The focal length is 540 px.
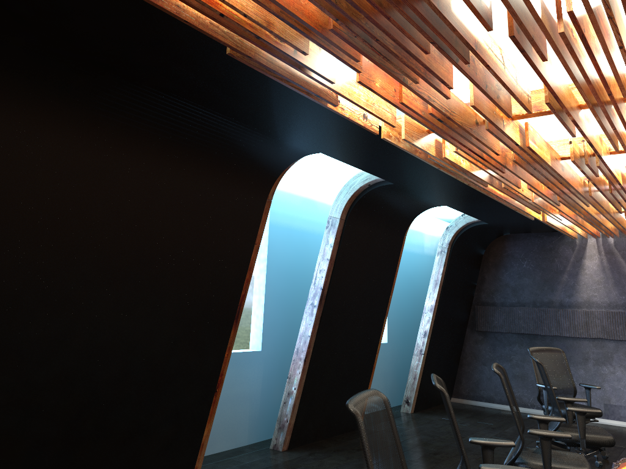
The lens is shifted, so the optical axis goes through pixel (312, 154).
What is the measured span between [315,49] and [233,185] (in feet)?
7.41

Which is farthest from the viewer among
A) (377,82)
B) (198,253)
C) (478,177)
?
(478,177)

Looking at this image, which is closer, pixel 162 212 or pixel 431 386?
pixel 162 212

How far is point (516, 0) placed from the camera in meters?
2.39

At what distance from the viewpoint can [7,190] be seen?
346 cm

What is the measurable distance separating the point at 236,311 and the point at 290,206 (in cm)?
254

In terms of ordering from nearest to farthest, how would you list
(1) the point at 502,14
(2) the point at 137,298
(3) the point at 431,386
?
1. (1) the point at 502,14
2. (2) the point at 137,298
3. (3) the point at 431,386

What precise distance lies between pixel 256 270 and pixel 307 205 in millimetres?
1314

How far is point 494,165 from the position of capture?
4.80 metres

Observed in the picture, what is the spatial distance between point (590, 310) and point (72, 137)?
8.65 metres

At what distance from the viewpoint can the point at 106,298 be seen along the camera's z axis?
411cm

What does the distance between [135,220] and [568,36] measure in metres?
3.29

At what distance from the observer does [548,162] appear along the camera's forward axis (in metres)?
4.70

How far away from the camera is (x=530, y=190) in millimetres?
5756

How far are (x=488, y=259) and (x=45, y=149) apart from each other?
858cm

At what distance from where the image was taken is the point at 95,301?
4051 mm

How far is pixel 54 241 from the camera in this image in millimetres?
3745

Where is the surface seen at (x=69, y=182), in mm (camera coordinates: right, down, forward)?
(-1712, 203, 3777)

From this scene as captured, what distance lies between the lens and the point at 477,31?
2.78m

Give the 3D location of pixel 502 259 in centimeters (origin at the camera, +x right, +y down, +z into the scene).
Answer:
(355, 197, 1003)

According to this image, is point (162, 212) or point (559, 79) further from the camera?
point (162, 212)

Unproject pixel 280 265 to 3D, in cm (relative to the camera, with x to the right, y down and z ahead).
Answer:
(-44, 151, 727)

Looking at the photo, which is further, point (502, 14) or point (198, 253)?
point (198, 253)
